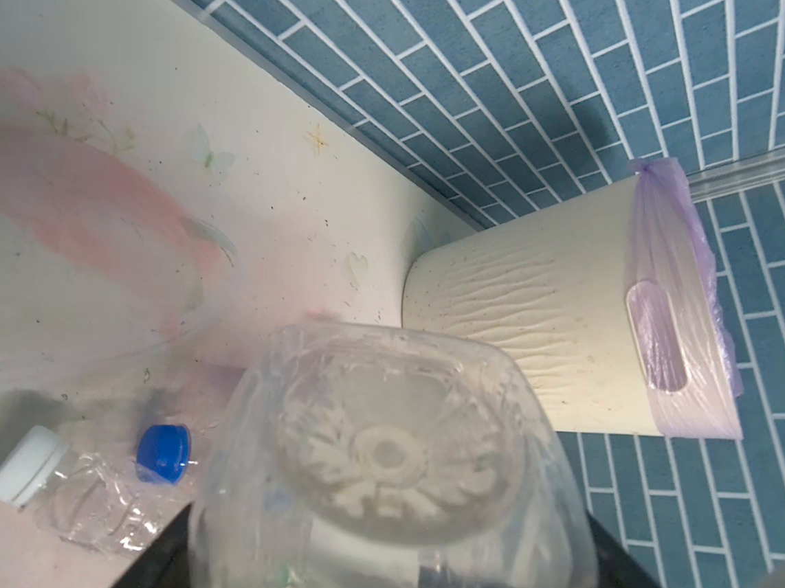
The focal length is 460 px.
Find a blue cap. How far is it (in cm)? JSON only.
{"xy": [163, 444], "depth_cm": 26.7}
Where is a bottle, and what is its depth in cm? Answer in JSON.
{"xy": [108, 503], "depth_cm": 26.9}
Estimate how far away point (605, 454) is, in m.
0.720
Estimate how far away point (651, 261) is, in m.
0.397
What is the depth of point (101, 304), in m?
0.290
